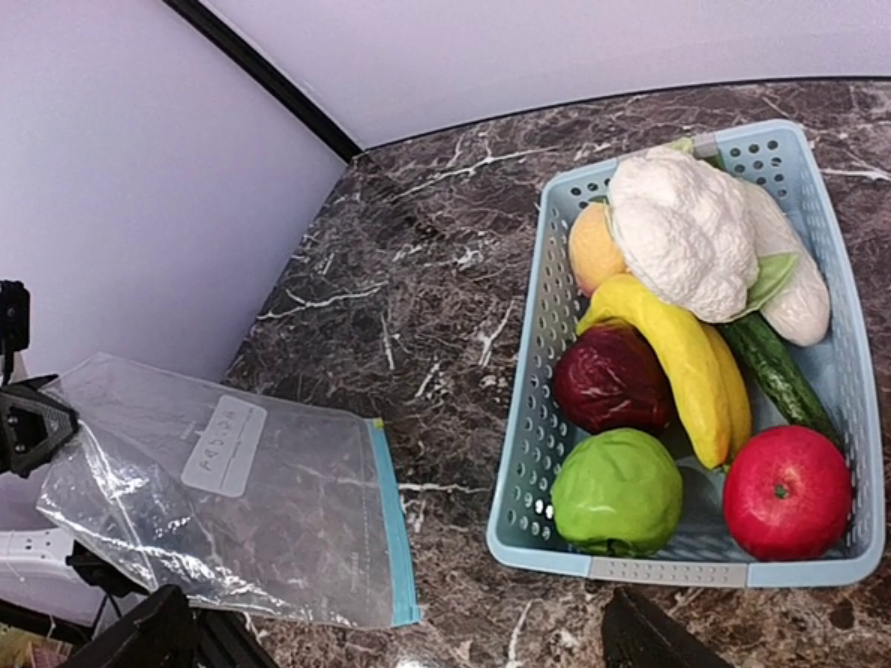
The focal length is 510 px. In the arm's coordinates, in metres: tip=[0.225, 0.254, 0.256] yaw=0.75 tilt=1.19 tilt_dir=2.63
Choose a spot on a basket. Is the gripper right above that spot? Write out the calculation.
Basket: pixel (768, 153)
Spot straight below the gripper: (651, 644)
Error right in the picture ≈ 0.191 m
Error up in the picture ≈ 0.269 m
Picture right, in the arm's axes = (cos(yaw), sin(yaw)) = (cos(0.75), sin(0.75)) = (0.732, 0.682)
Picture up, in the arm's axes = (-sin(yaw), cos(yaw)) = (-0.682, 0.732)
Move = error right * picture right + error up * picture up = 0.191 * (0.732, 0.682) + 0.269 * (-0.682, 0.732) = (-0.044, 0.327) m
Target = tip + move = (0.225, 0.254) + (-0.044, 0.327) = (0.181, 0.581) m
Distance to move = sqrt((-0.044)^2 + 0.327^2) = 0.330 m
Lined up (within 0.02 m)? 0.330 >= 0.02, so no
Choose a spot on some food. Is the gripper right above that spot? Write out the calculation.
Food: pixel (615, 494)
Spot straight below the gripper: (651, 644)
Error right in the picture ≈ 0.009 m, ignoring height (the point only appears left of the landing spot because of the viewpoint)
Error up in the picture ≈ 0.077 m
Picture right, in the arm's axes = (cos(yaw), sin(yaw)) = (cos(0.75), sin(0.75)) = (0.732, 0.682)
Picture up, in the arm's axes = (-sin(yaw), cos(yaw)) = (-0.682, 0.732)
Move = error right * picture right + error up * picture up = 0.009 * (0.732, 0.682) + 0.077 * (-0.682, 0.732) = (-0.046, 0.063) m
Target = tip + move = (0.225, 0.254) + (-0.046, 0.063) = (0.179, 0.317) m
Distance to move = sqrt((-0.046)^2 + 0.063^2) = 0.078 m
Lined up (within 0.02 m)? 0.078 >= 0.02, so no
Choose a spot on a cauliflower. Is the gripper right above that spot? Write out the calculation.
Cauliflower: pixel (683, 225)
Spot straight below the gripper: (651, 644)
Error right in the picture ≈ 0.095 m
Error up in the picture ≈ 0.181 m
Picture right, in the arm's axes = (cos(yaw), sin(yaw)) = (cos(0.75), sin(0.75)) = (0.732, 0.682)
Picture up, in the arm's axes = (-sin(yaw), cos(yaw)) = (-0.682, 0.732)
Move = error right * picture right + error up * picture up = 0.095 * (0.732, 0.682) + 0.181 * (-0.682, 0.732) = (-0.054, 0.197) m
Target = tip + move = (0.225, 0.254) + (-0.054, 0.197) = (0.171, 0.451) m
Distance to move = sqrt((-0.054)^2 + 0.197^2) = 0.204 m
Lined up (within 0.02 m)? 0.204 >= 0.02, so no
